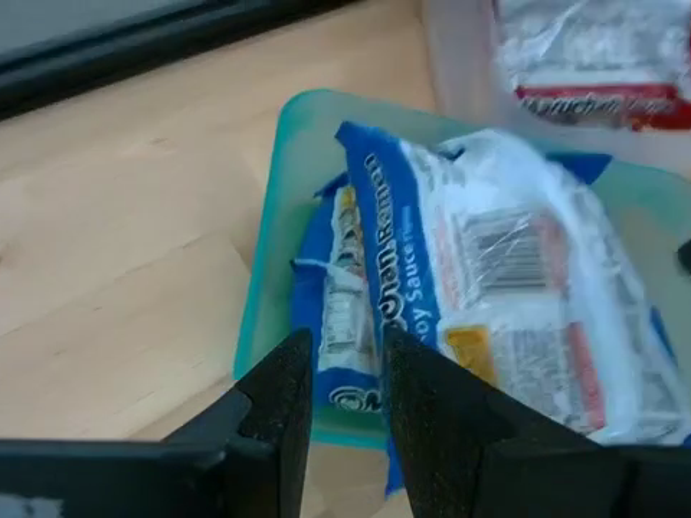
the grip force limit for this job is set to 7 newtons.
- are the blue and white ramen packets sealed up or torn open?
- they look sealed up.
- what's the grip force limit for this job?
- the grip force limit is 7 newtons.
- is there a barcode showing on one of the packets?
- yes, a barcode is showing on the big packet in front.
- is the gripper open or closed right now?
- it's open
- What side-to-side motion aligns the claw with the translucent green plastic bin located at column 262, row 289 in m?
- Left 0.028 meters.
